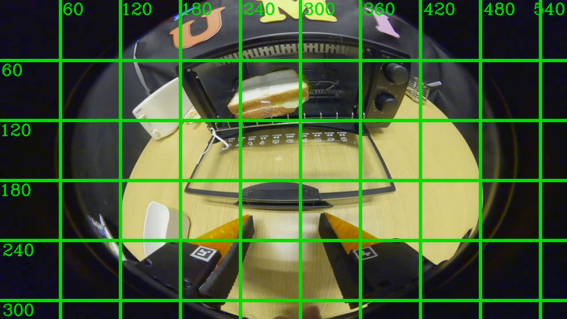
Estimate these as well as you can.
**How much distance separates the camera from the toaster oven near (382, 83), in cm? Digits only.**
14

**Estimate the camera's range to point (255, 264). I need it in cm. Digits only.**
12

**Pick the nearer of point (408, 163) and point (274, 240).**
point (274, 240)

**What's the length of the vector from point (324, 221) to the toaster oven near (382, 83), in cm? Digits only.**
22

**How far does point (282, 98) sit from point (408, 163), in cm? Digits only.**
25

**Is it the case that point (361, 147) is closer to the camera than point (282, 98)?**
no

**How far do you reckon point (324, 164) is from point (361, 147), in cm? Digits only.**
8

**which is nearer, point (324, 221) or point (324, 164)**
point (324, 221)

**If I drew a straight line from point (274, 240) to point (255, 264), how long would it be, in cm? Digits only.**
4

